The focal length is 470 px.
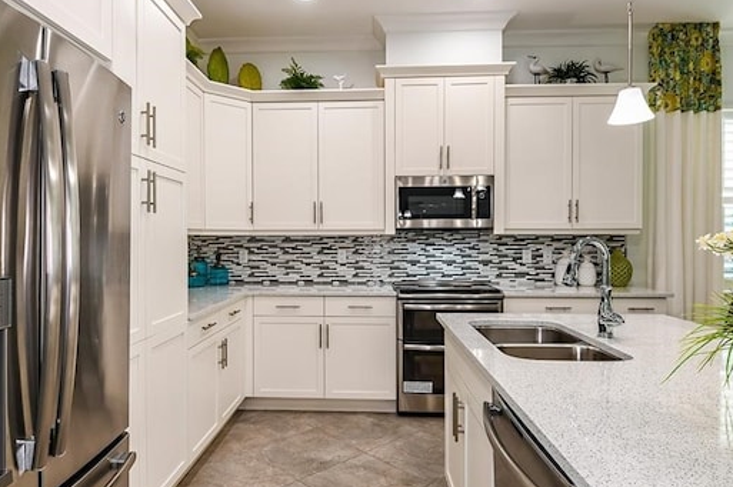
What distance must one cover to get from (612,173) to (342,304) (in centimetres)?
224

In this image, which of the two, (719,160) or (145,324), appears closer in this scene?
(145,324)

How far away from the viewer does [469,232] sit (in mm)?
3930

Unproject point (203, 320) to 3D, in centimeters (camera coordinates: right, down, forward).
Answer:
(-89, 42, 256)

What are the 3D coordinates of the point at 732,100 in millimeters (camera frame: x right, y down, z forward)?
(3023, -1185, 4011)

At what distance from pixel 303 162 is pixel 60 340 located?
2775 millimetres

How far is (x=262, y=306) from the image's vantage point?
343 cm

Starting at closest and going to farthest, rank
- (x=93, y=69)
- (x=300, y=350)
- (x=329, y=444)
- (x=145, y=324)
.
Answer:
(x=93, y=69), (x=145, y=324), (x=329, y=444), (x=300, y=350)

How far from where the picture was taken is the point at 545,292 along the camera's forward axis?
11.2 ft

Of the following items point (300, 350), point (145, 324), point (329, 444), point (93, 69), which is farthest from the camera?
point (300, 350)

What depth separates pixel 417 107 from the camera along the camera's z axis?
3525mm

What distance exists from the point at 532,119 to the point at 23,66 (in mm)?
3344

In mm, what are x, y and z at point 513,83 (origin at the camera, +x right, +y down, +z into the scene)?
(1206, -1317, 3918)

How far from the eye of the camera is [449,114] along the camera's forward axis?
11.6ft

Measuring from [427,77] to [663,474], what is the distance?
3171 millimetres

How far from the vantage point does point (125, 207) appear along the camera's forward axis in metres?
1.41

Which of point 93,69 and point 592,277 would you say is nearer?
point 93,69

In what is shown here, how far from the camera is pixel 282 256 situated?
3.98 metres

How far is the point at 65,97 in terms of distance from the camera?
101cm

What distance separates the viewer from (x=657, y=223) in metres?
3.82

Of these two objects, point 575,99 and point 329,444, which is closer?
point 329,444

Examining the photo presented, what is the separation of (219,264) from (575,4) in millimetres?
3371

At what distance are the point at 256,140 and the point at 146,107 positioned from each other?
1.77m
